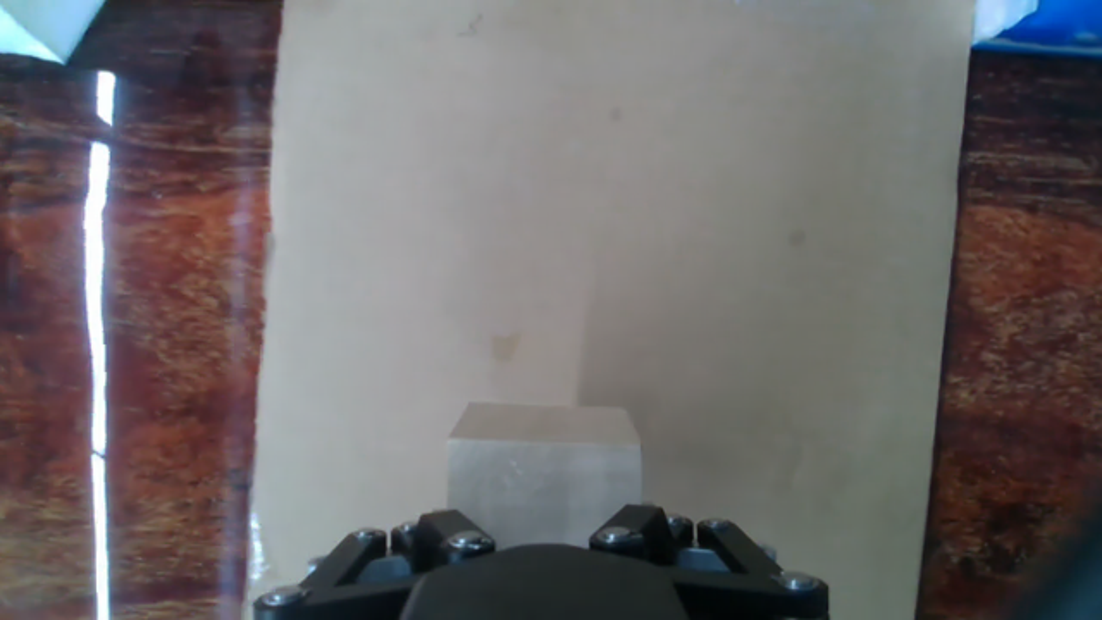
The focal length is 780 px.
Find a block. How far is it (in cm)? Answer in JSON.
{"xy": [544, 462], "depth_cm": 18.3}
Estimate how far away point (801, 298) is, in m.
0.332
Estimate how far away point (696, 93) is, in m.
0.327
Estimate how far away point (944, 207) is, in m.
0.331
